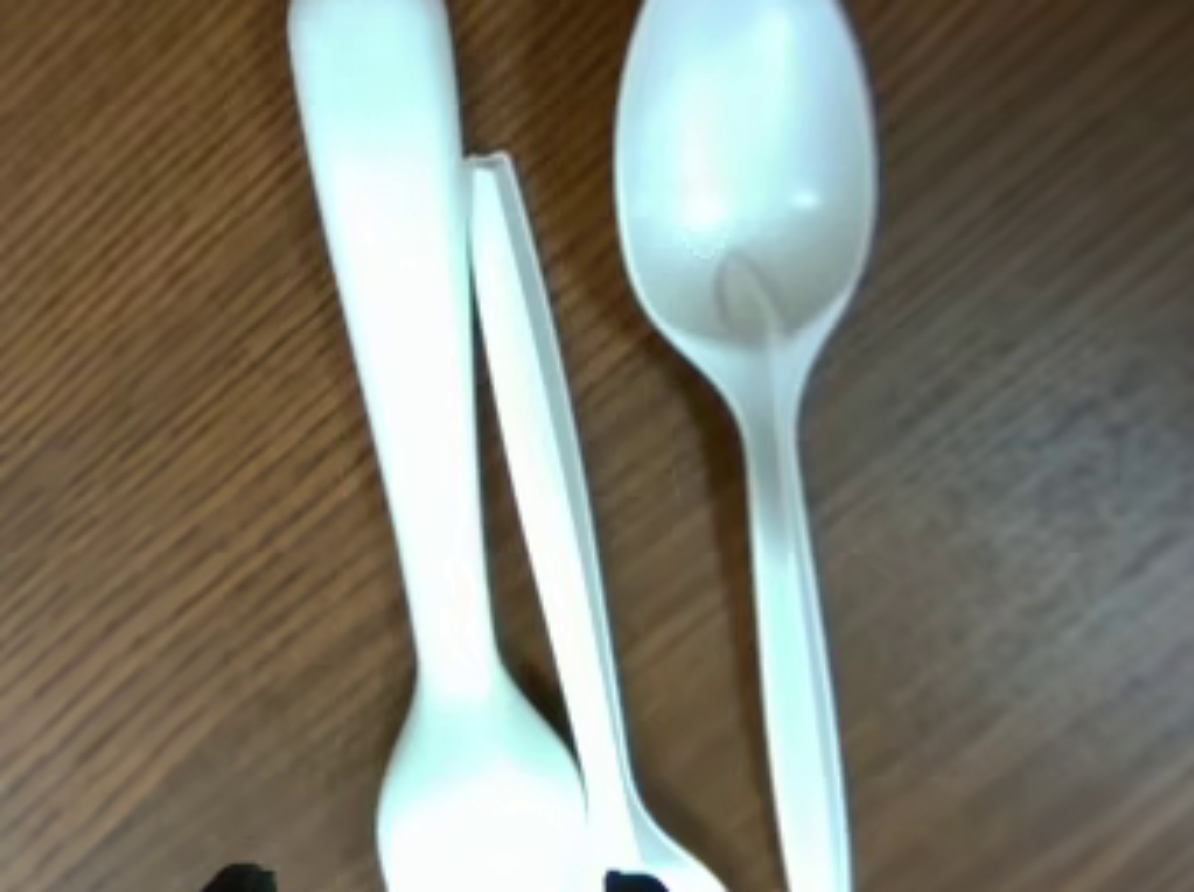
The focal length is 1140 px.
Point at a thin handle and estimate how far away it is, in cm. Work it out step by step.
Position in the image: (365, 26)
Opposite edges: (347, 326), (472, 308)
Apparent span = √((472 - 347)² + (326 - 308)²) = 126 px
Real span ≈ 1.8 cm
Depth = focal length · real span / apparent span = 1140 · 1.8 / 126 = 16.3 cm
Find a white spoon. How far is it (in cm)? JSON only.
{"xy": [632, 844], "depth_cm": 18.2}
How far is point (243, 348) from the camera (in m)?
0.167
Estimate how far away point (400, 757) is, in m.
0.177
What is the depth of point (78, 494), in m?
0.169
